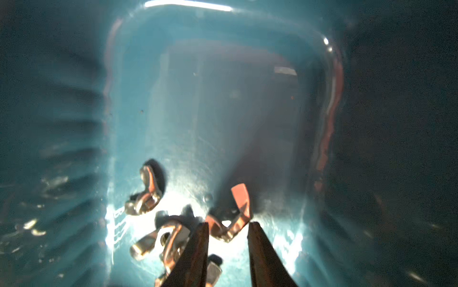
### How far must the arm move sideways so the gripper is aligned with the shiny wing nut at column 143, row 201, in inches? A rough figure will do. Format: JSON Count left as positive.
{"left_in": 2}

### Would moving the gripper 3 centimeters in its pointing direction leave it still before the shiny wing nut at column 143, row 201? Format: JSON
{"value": false}

